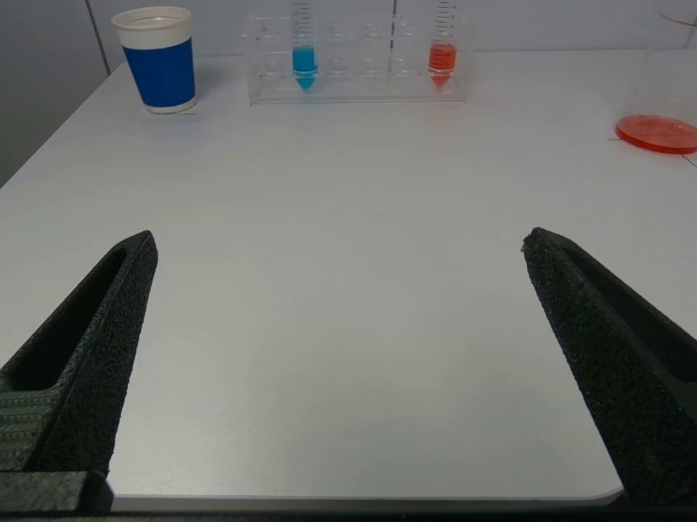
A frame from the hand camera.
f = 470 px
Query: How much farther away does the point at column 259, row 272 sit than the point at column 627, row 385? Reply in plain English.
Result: From the camera, the point at column 259, row 272 is more distant than the point at column 627, row 385 by 0.223 m.
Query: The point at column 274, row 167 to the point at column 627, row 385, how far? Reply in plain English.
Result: A straight line from the point at column 274, row 167 to the point at column 627, row 385 would be 0.361 m long.
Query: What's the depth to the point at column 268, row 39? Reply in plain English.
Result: The point at column 268, row 39 is at a depth of 0.490 m.
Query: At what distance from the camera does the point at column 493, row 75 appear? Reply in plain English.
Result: The camera sees the point at column 493, row 75 at a depth of 0.585 m.
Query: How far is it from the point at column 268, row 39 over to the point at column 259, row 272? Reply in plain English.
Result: The Euclidean distance from the point at column 268, row 39 to the point at column 259, row 272 measures 0.306 m.
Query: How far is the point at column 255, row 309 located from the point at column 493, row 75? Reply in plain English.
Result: In the real scene, the point at column 255, row 309 and the point at column 493, row 75 are separated by 0.460 m, point to point.
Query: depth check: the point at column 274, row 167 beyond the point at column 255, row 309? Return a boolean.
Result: True
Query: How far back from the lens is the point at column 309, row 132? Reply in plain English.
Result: The distance from the camera to the point at column 309, row 132 comes out to 0.463 m.
